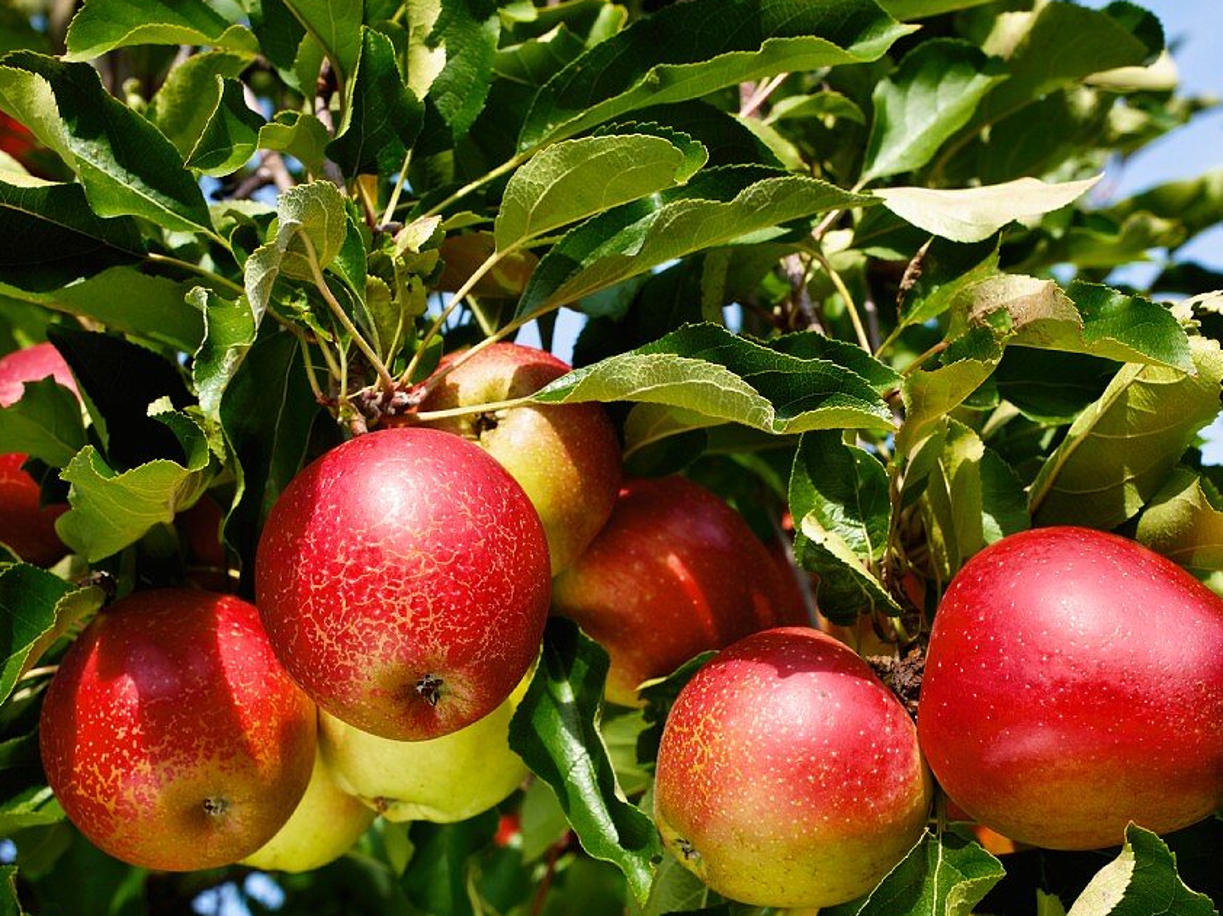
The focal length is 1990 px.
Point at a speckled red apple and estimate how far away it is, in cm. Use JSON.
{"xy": [1090, 691], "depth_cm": 41.8}
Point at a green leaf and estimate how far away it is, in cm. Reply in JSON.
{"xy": [706, 54], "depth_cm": 50.3}
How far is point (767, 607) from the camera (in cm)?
51.3
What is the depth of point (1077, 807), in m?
0.424
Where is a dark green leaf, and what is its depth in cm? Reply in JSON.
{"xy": [583, 754], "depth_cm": 46.4}
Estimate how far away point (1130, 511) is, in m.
0.467
